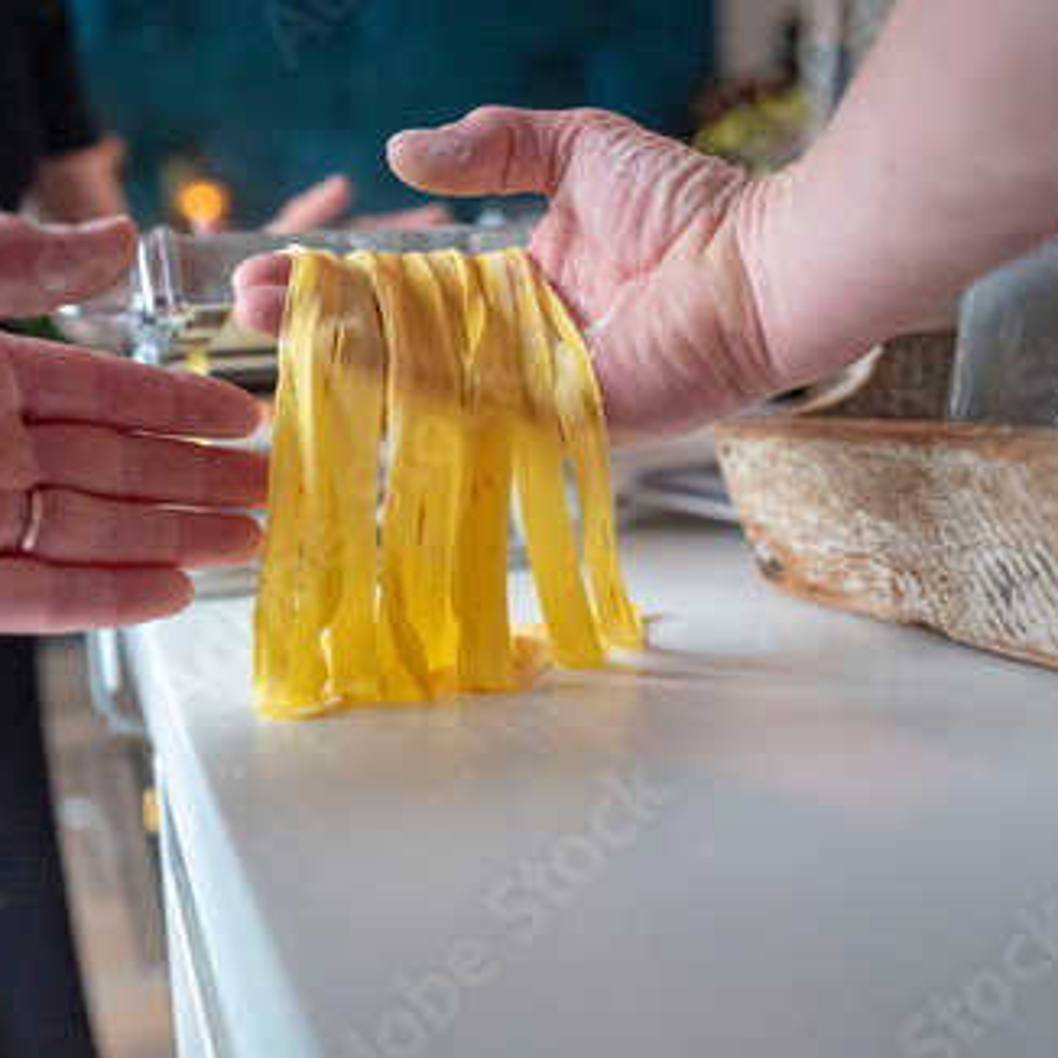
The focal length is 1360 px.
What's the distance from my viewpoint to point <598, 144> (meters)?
0.45 metres
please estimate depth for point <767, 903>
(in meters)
0.28 metres
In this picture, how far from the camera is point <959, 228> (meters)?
0.33 metres
